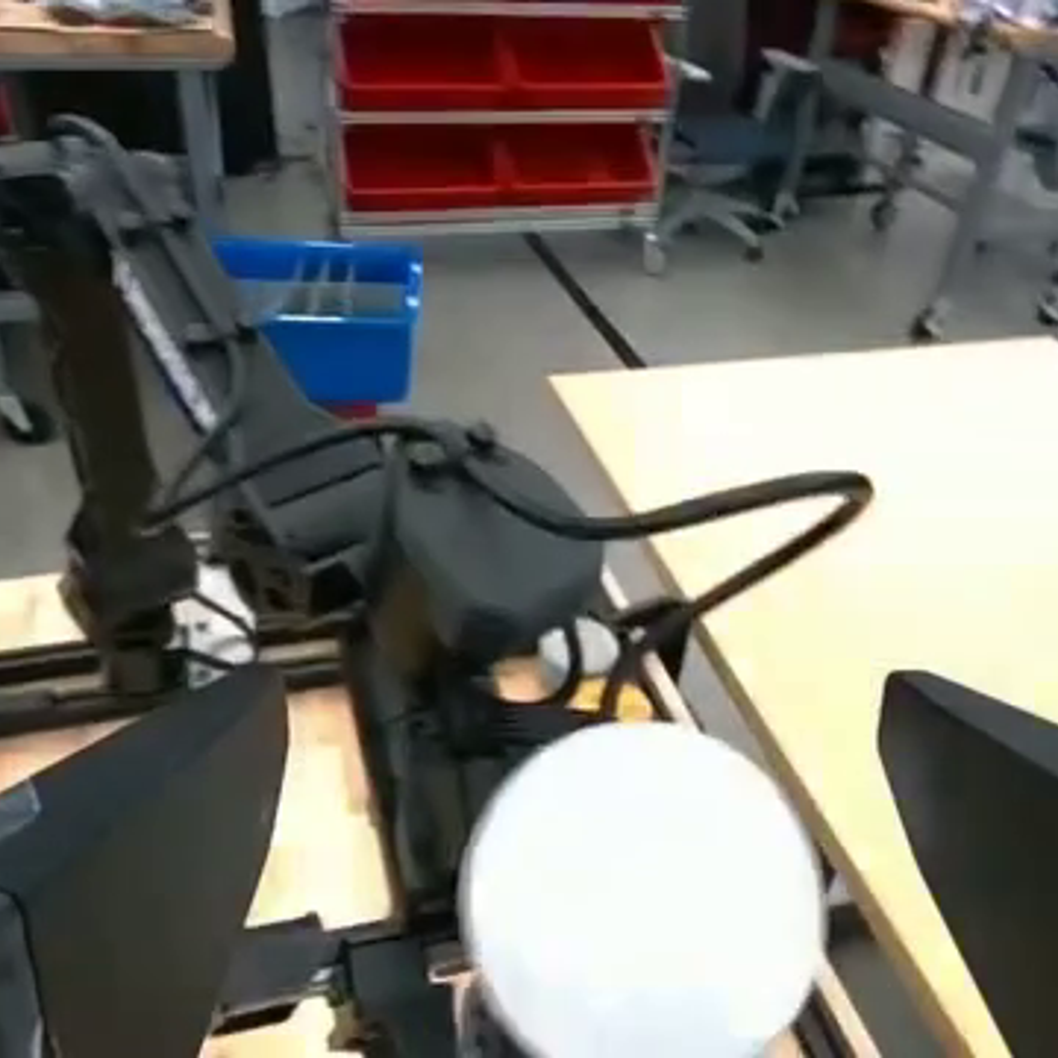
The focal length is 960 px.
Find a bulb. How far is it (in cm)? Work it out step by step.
Location: (642, 853)
Opposite edges: (459, 890), (824, 890)
Size in the image = 824 - 459 = 365 px
True size ≈ 6.0 cm
Depth = focal length × true size / size in the image = 960 × 6.0 / 365 = 15.8 cm
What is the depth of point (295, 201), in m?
3.706
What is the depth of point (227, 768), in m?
0.086
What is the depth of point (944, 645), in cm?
79.9
